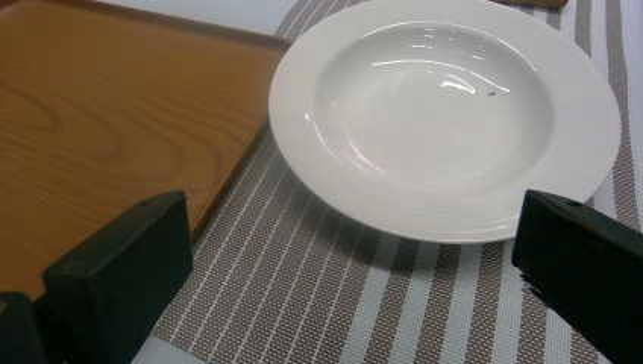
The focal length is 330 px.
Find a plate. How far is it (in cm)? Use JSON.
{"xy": [448, 114], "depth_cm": 23.2}
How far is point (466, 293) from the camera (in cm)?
17.5
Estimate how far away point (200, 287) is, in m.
0.19
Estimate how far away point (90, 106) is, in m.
0.28
